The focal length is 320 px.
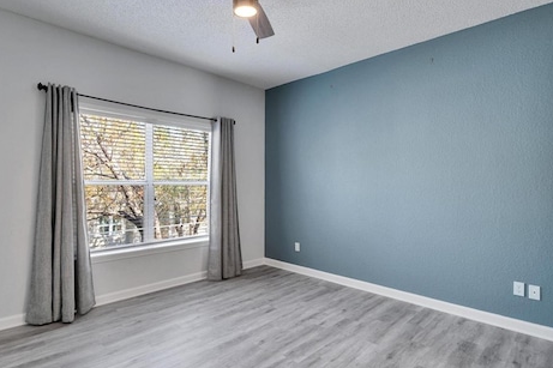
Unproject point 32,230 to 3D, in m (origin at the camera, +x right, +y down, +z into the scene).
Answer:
(-2.26, 0.43, 2.84)

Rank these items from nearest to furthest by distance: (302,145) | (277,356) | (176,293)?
1. (277,356)
2. (176,293)
3. (302,145)

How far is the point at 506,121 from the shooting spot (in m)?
2.98

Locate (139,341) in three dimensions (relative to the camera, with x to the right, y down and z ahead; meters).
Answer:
(-1.13, 1.29, 2.56)

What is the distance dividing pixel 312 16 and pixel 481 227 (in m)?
2.51

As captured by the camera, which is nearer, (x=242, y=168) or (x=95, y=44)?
(x=95, y=44)

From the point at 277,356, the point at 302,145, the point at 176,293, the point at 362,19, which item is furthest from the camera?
the point at 302,145

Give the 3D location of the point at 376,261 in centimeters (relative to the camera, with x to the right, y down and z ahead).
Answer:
(116, 93, 385)

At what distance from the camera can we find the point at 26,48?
2828mm

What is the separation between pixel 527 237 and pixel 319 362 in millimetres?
2104

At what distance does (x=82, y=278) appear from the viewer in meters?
3.00

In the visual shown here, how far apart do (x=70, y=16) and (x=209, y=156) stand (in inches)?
85.0

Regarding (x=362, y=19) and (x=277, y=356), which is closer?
(x=277, y=356)

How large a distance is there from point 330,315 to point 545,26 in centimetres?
313

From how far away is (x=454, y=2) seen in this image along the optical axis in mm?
2736

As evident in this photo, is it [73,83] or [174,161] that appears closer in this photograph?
[73,83]

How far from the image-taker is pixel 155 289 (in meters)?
3.73

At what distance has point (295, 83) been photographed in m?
4.71

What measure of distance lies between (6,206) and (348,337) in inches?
125

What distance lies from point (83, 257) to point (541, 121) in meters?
4.28

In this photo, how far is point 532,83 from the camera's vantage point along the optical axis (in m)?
2.85

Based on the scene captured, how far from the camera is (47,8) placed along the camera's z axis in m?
2.69

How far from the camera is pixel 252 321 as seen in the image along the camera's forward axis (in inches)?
117
